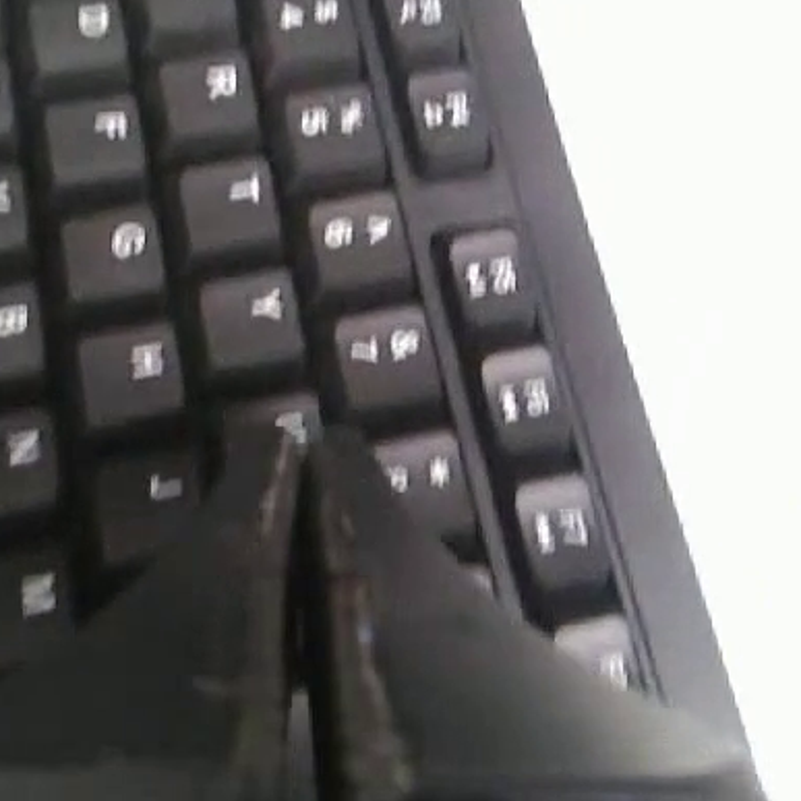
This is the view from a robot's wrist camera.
Q: Along the approach axis only, how far from the fingertips to the keyboard @ (96,143)? Roughly is fine. Don't use digits.
A: Two inches
Q: Left or right: which way must the jaws travel to line up with the keyboard @ (96,143)?
A: Left
